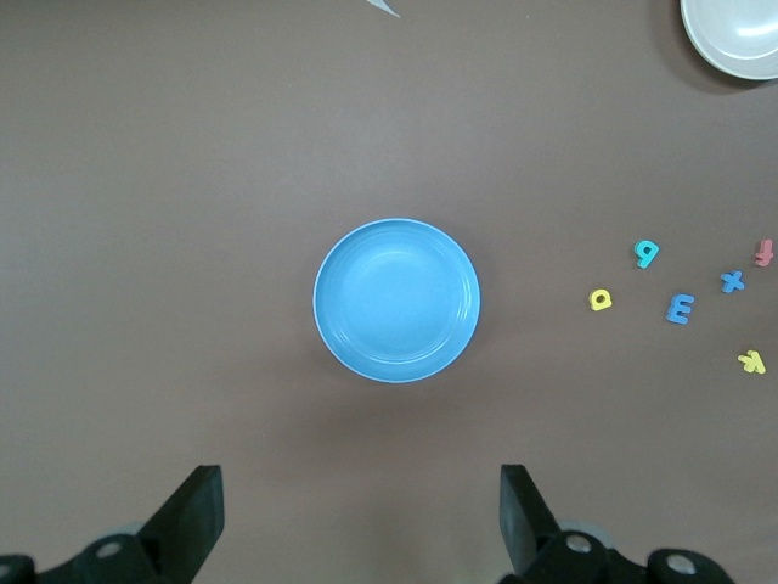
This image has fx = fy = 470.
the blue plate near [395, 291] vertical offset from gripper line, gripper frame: up by 3.3 cm
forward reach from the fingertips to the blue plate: 41.3 cm
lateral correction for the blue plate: right
